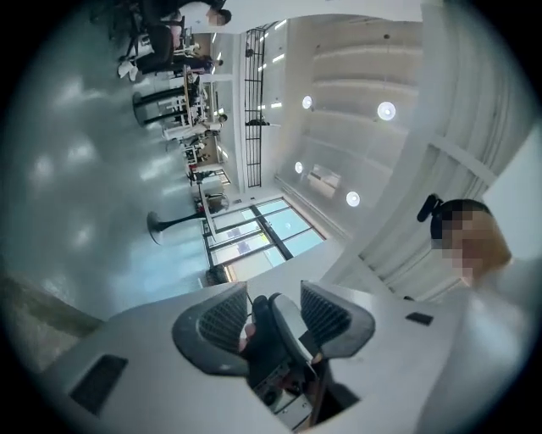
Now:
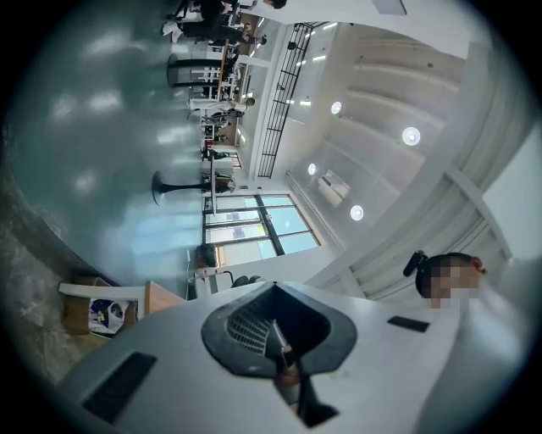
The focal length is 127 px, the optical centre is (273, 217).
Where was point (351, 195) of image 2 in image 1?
[343, 183]
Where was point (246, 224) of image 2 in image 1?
[248, 236]
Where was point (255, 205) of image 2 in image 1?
[252, 216]
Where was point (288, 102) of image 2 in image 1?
[259, 108]
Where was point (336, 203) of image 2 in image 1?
[330, 194]
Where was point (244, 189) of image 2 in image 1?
[238, 203]
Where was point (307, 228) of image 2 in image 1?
[309, 225]
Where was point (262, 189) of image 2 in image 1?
[255, 199]
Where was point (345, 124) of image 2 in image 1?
[319, 115]
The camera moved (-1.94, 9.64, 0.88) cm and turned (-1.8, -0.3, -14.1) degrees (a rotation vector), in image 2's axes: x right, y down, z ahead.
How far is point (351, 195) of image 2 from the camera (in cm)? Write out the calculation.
Same point in image 1: (343, 183)
Lens distortion: too large to triangulate
Estimated depth ≈ 467.0 cm
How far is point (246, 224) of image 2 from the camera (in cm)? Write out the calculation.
Same point in image 1: (248, 236)
Lens distortion: small
Without the rotation = (248, 236) rotated by (1.8, 0.3, 14.1) degrees = (245, 225)
Parallax in x = 245 - 246 = -1 px, too small to triangulate
Estimated depth ≈ 480.5 cm
